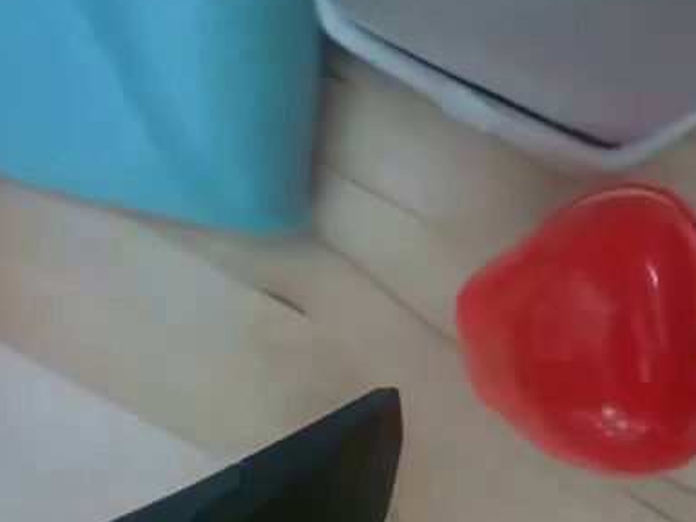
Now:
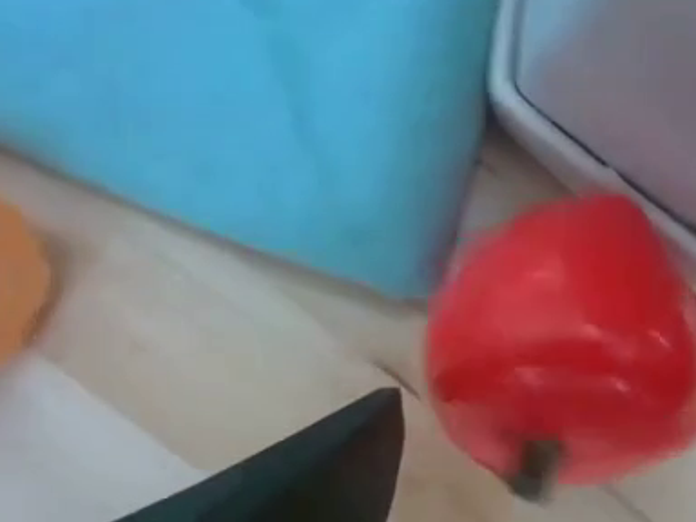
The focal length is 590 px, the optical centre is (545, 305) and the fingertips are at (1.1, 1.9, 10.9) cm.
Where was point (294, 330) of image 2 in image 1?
[187, 274]
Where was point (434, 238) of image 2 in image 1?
[289, 178]
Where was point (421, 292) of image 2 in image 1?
[283, 223]
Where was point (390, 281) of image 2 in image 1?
[253, 224]
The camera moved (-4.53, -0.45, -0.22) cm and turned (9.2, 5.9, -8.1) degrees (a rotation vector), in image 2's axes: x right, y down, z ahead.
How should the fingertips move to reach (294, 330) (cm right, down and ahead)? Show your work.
Match in image 1: (187, 274)
Lens distortion: small
With the camera's turn undone = (187, 274) rotated by (-9.2, -5.9, 8.1) degrees = (101, 312)
Parallax in x = 101 - 294 = -193 px
Pixels from centre = 101 - 545 = -444 px
Depth = (focal length · move right - pixels from centre · move ahead) / parallax = (590 · (-4.53) - (-444) · (-0.22)) / (-193) = (-2672.7 - 97.68) / (-193) = -2770.38 / (-193) = 14.4 cm
Right of the camera = (x - centre x) · depth / focal length = (294 - 545) · 14.4 / 590 = -6.1 cm
Down from the camera = (y - centre y) · depth / focal length = (330 - 305) · 14.4 / 590 = 0.6 cm
From the fingertips = (right, down, depth) - fingertips = (-6.1, 0.6, 14.4) - (1.1, 1.9, 10.9) = (-7.2, -1.3, 3.5) cm
Between the fingers? no
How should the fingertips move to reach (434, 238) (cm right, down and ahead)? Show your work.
Match in image 1: (289, 178)
Lens distortion: small
With the camera's turn undone = (289, 178) rotated by (-9.2, -5.9, 8.1) degrees = (236, 231)
Parallax in x = 236 - 434 = -198 px
Pixels from centre = 236 - 545 = -309 px
Depth = (focal length · move right - pixels from centre · move ahead) / parallax = (590 · (-4.53) - (-309) · (-0.22)) / (-198) = (-2672.7 - 67.98) / (-198) = -2740.68 / (-198) = 13.8 cm
Right of the camera = (x - centre x) · depth / focal length = (434 - 545) · 13.8 / 590 = -2.6 cm
Down from the camera = (y - centre y) · depth / focal length = (238 - 305) · 13.8 / 590 = -1.6 cm
From the fingertips = (right, down, depth) - fingertips = (-2.6, -1.6, 13.8) - (1.1, 1.9, 10.9) = (-3.7, -3.5, 2.9) cm
Between the fingers? no
